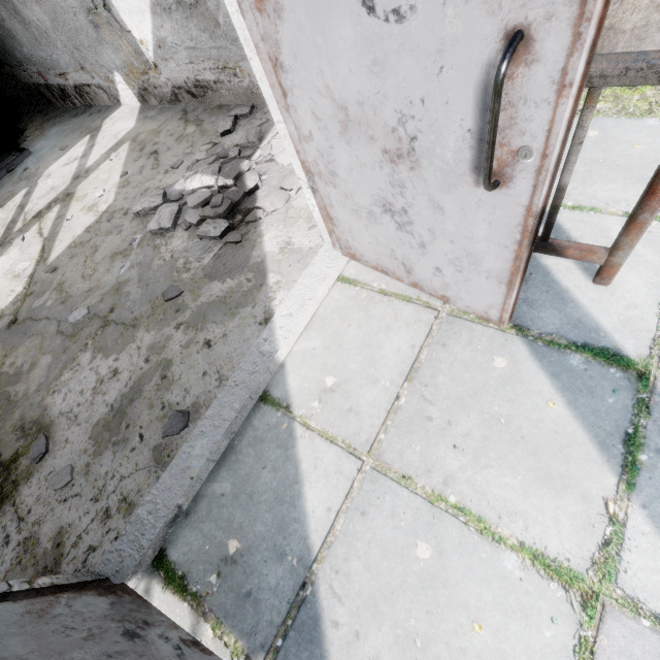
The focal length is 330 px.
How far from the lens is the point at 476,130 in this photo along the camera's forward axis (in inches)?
41.1

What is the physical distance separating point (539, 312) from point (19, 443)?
357cm

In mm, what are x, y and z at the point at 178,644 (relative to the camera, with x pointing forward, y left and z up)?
(1384, 634, -1317)

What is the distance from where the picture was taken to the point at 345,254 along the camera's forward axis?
2.34 meters

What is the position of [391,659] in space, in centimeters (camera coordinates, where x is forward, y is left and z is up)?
(132, -25, -132)

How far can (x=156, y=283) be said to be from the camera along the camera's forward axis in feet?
9.37

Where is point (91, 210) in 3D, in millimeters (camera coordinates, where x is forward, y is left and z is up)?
(3941, 2851, 1423)

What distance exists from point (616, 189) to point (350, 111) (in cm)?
193

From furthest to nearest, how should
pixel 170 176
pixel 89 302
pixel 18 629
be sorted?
pixel 170 176 → pixel 89 302 → pixel 18 629

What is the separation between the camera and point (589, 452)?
1.48 metres

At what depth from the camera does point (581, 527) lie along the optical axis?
53.5 inches

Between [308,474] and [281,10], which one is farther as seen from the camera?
[308,474]

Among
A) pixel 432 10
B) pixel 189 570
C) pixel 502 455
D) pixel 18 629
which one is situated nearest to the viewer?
pixel 432 10

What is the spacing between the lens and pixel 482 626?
4.25 ft

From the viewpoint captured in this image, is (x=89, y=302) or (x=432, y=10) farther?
(x=89, y=302)

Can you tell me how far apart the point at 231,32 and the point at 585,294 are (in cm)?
417

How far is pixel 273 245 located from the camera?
2.65 m

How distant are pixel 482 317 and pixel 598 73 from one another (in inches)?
41.9

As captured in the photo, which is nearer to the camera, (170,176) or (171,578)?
(171,578)

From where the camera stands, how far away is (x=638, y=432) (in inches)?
57.5

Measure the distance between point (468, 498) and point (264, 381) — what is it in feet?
4.22

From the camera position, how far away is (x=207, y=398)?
2094 millimetres

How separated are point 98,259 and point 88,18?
3.68 metres
